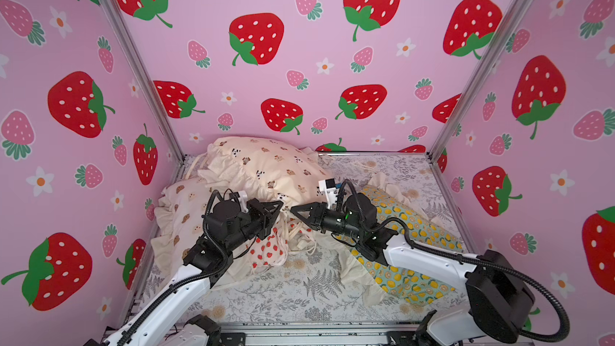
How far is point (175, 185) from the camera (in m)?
1.05
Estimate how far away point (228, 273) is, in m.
0.84
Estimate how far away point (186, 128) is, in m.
1.14
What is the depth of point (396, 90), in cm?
104.0
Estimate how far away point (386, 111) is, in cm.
111.2
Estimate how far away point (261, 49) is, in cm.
91.9
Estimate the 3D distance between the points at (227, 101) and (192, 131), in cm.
22.0
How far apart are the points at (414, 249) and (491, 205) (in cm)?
55.8
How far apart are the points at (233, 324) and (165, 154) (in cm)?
76.1
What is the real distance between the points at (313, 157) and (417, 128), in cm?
47.5
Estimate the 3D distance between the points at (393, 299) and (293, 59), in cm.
86.9
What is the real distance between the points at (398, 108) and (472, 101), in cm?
26.7
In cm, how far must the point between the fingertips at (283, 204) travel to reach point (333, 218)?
14.6
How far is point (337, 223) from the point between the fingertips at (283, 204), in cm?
16.0
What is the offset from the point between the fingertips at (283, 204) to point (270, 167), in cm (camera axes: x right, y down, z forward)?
-4.7, -10.9, 12.0
